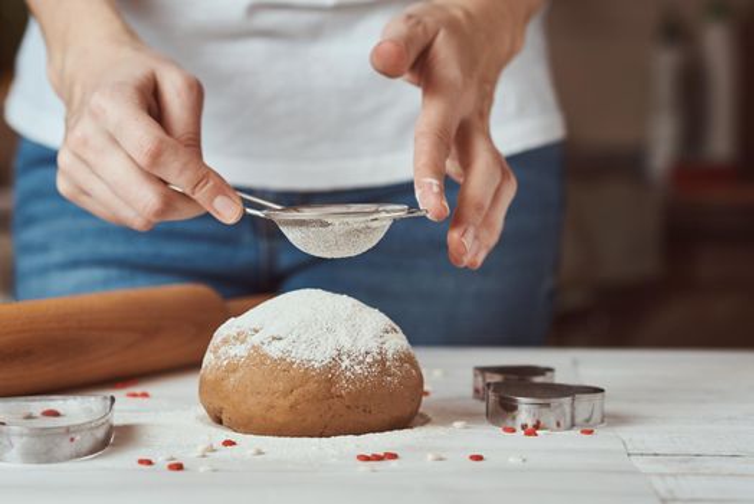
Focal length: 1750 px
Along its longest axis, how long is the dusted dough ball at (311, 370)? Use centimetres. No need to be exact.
12
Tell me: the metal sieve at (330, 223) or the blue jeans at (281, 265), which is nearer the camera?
metal sieve
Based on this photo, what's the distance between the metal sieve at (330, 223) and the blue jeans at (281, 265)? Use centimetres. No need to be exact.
27
